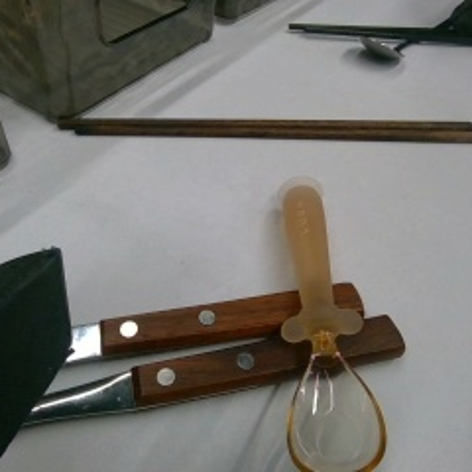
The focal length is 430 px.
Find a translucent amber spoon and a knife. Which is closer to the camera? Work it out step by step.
Translucent amber spoon: pixel (335, 417), depth ≈ 12.8 cm
Knife: pixel (244, 319), depth ≈ 15.5 cm
Comparison: 12.8 < 15.5
Answer: translucent amber spoon
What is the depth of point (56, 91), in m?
0.21
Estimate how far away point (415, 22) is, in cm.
38.7
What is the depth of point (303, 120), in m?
0.25
